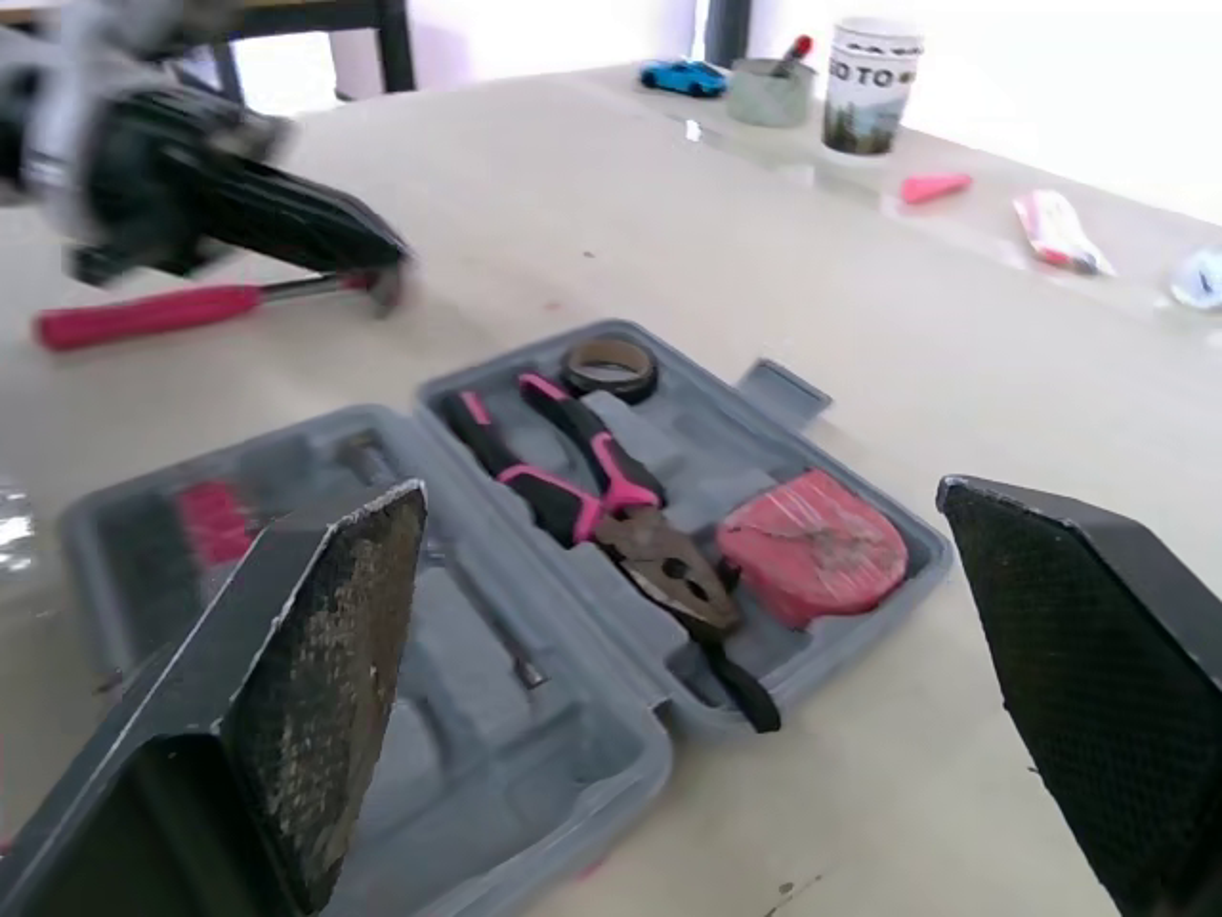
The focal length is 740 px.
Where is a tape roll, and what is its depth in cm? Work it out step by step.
Location: (604, 363)
Edges: (562, 362), (658, 376)
Span in pixels = √((658 − 562)² + (376 − 362)²) = 97 px
Actual span ≈ 4.4 cm
Depth = focal length × actual span ÷ span in pixels = 740 × 4.4 ÷ 97 = 33.6 cm
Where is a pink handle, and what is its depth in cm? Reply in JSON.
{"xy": [65, 329], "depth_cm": 36.5}
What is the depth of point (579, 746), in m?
0.202
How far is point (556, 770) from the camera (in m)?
0.197
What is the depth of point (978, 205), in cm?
59.2
